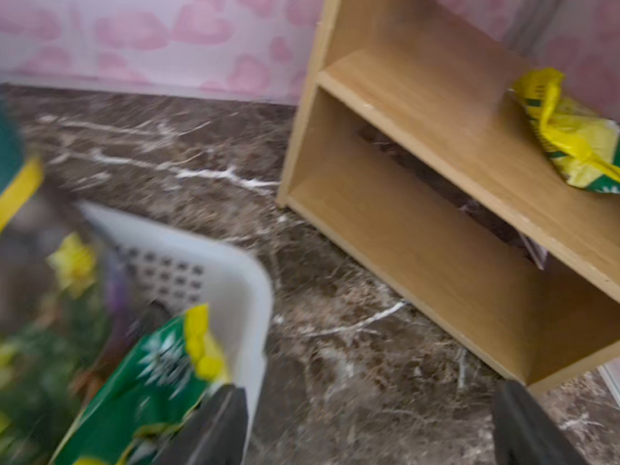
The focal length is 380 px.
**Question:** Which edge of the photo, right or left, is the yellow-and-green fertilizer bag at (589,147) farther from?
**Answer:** left

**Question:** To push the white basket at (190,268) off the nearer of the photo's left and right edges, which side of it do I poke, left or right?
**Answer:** right

